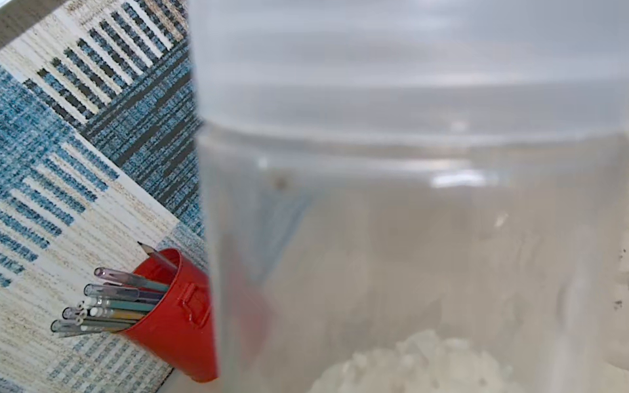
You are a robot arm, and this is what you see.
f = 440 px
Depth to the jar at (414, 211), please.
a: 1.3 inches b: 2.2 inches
b
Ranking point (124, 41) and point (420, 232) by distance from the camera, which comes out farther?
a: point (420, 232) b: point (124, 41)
b
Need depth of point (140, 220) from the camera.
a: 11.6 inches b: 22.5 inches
b
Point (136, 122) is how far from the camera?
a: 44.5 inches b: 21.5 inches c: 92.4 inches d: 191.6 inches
b
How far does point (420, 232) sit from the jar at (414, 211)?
0.1 inches
